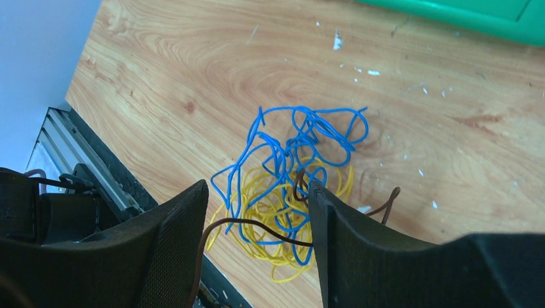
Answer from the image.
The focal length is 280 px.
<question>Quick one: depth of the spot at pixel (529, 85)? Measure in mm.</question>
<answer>154</answer>
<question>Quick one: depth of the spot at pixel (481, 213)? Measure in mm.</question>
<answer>157</answer>
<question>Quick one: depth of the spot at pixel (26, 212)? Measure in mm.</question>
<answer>283</answer>
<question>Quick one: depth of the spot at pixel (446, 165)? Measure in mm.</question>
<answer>170</answer>
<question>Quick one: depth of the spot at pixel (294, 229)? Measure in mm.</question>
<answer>207</answer>
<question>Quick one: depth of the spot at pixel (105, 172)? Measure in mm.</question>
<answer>411</answer>
